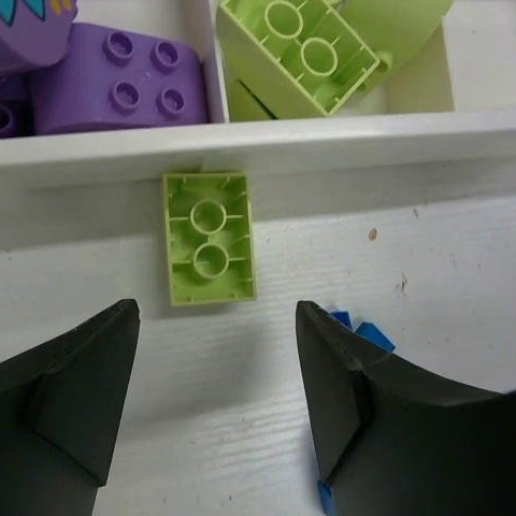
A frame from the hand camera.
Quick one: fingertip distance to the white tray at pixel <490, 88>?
0.174m
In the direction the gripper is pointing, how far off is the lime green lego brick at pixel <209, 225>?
0.029m
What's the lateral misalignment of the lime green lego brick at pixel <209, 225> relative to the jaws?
0.005m to the left
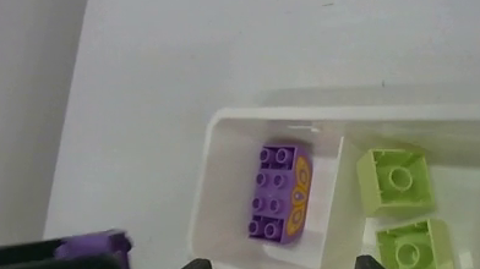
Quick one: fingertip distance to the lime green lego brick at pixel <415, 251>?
0.117m
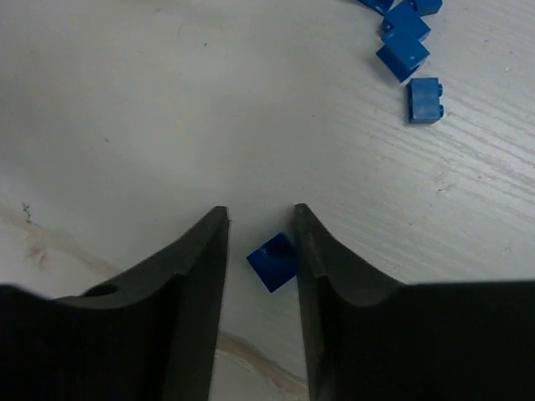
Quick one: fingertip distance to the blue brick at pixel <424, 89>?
0.076m
